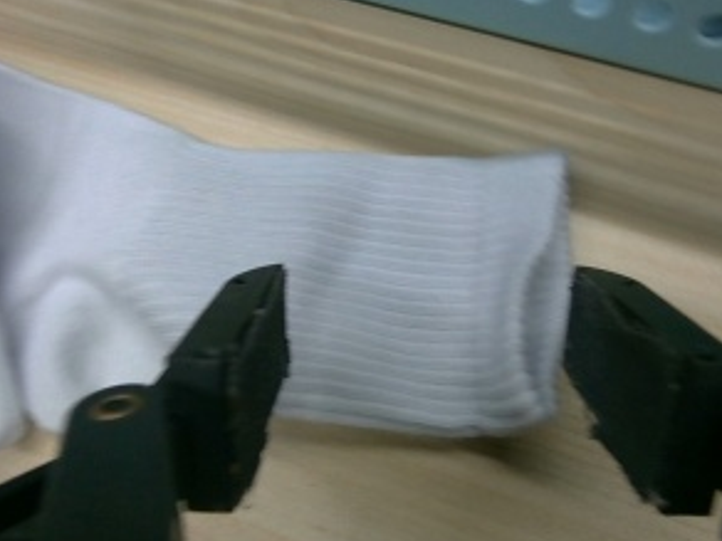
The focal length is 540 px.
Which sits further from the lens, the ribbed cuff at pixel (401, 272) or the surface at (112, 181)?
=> the surface at (112, 181)
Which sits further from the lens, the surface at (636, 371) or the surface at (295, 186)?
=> the surface at (295, 186)
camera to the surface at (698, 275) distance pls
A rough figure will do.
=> approx. 13 cm
